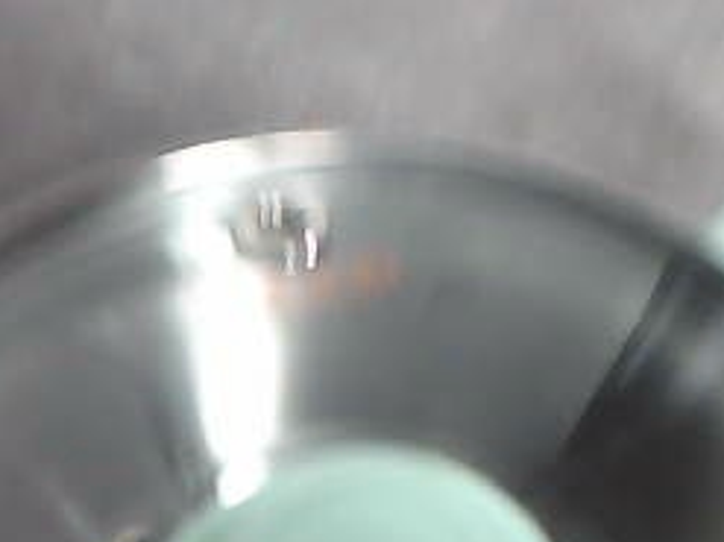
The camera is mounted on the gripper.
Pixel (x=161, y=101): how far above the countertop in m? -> 0.000 m
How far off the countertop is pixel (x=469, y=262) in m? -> 0.134 m
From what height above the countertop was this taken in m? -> 0.309 m
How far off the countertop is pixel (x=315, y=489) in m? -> 0.185 m
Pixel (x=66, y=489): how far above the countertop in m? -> 0.124 m
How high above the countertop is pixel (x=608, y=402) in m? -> 0.122 m
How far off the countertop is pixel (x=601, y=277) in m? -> 0.137 m
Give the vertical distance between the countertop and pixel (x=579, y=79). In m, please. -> 0.000 m
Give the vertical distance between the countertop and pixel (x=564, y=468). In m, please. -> 0.112 m
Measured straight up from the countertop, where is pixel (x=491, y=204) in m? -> 0.143 m
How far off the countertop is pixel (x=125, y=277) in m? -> 0.142 m
